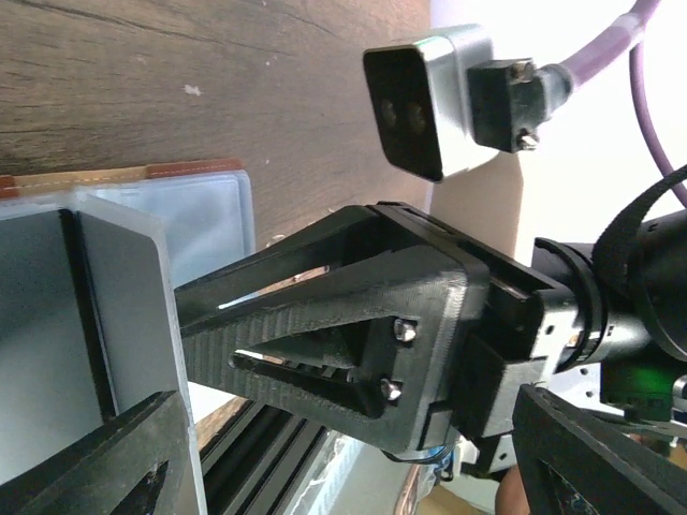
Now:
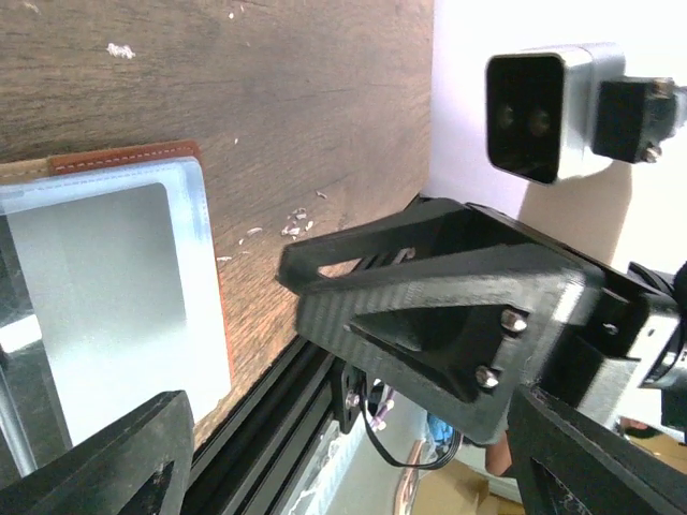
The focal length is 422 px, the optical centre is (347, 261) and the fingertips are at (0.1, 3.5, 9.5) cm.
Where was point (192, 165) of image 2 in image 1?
[242, 175]
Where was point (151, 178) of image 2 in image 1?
[211, 185]
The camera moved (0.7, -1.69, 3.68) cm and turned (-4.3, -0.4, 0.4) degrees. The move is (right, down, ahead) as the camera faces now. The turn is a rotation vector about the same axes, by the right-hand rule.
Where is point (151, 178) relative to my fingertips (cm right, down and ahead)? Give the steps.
Same point in image 1: (211, 185)
Lens distortion: small
Without the rotation = (211, 185) rotated by (4.3, 0.4, -0.4) degrees = (211, 153)
Disparity in x = 211 − 151 = 60 px
Pixels from centre = 211 − 347 = -136 px
Depth = (focal length × move right − pixels from centre × move ahead) ÷ disparity = (422 × 0.7 − (-136) × 3.68) ÷ 60 = (295.4 − (-500.48)) ÷ 60 = 795.88 ÷ 60 = 13.3 cm
Right of the camera = (x − centre x) × depth ÷ focal length = (151 − 347) × 13.3 ÷ 422 = -6.2 cm
Down from the camera = (y − centre y) × depth ÷ focal length = (178 − 261) × 13.3 ÷ 422 = -2.6 cm
Offset = (right, down, depth) − fingertips = (-6.2, -2.6, 13.3) − (0.1, 3.5, 9.5) = (-6.3, -6.1, 3.8) cm
Between the fingers? no
